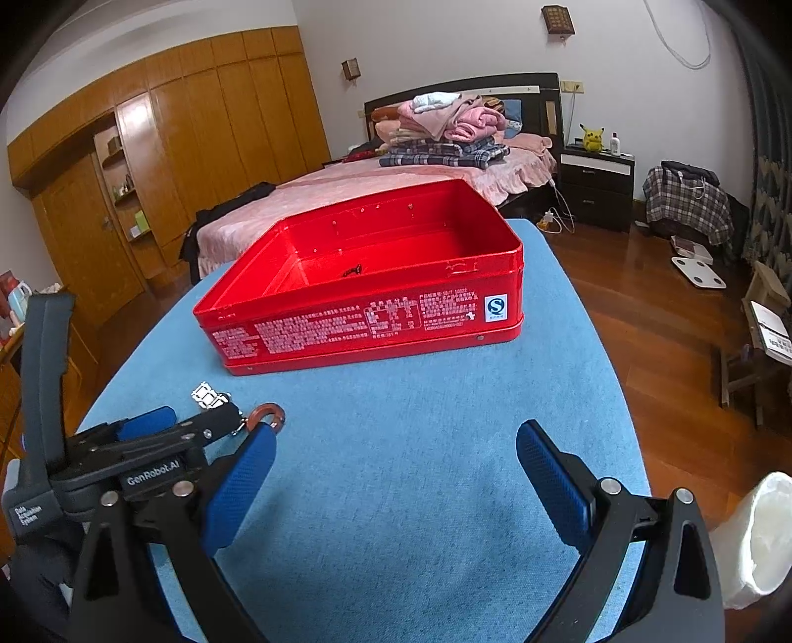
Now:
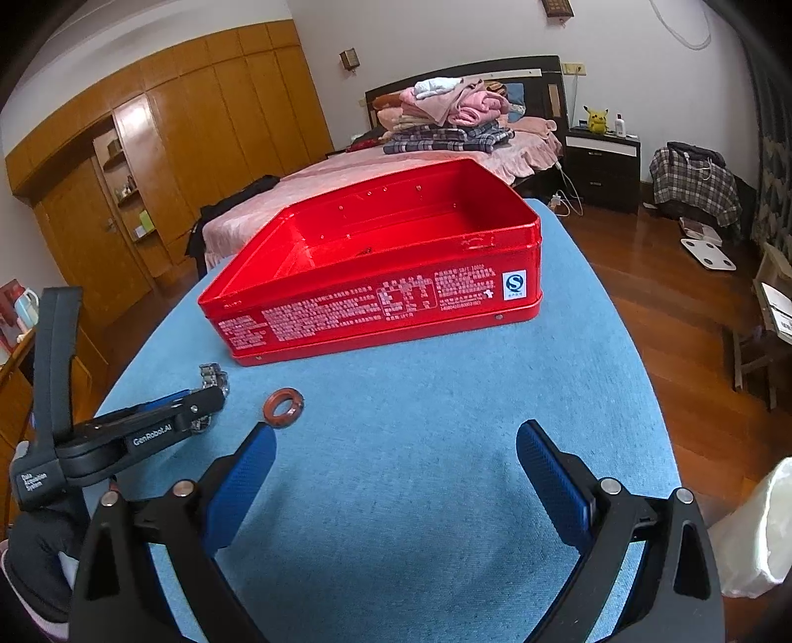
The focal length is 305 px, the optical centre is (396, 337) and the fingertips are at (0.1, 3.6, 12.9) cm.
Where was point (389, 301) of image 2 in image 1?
[375, 320]
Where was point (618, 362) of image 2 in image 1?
[594, 386]
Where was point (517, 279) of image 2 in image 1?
[498, 303]
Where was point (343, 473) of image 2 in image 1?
[329, 483]
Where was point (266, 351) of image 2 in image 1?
[257, 362]
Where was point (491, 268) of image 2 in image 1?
[473, 292]
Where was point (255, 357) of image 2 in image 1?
[247, 367]
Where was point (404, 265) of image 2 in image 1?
[390, 287]
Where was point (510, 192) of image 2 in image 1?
[497, 216]
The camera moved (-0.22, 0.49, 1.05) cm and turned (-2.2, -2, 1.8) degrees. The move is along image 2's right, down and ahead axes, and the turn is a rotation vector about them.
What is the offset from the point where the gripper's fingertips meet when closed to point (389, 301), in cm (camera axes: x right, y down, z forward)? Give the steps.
In image 1: (375, 320)
Lens distortion: small
Corrected for the turn = (375, 320) rotated by (2.2, 2, -1.8) degrees = (385, 309)
Disparity in y = 309 - 301 = 8 px, too small to triangulate
Depth ≈ 18.3 cm
Right of the camera = (x - centre x) * depth / focal length = (389 - 396) * 18.3 / 305 = -0.4 cm
Down from the camera = (y - centre y) * depth / focal length = (301 - 337) * 18.3 / 305 = -2.2 cm
Offset = (right, down, depth) - fingertips = (-0.4, -2.2, 18.3) - (0.1, 3.6, 12.9) = (-0.5, -5.8, 5.4) cm
Would closing now pinch that exact spot? no
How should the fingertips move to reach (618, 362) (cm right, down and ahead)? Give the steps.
In image 1: (594, 386)
Lens distortion: too large to triangulate
Depth ≈ 14.5 cm
Right of the camera ≈ 13.2 cm
Down from the camera ≈ 1.5 cm
Offset = (right, down, depth) - fingertips = (13.2, 1.5, 14.5) - (0.1, 3.6, 12.9) = (13.1, -2.1, 1.6) cm
Would closing now pinch that exact spot? no
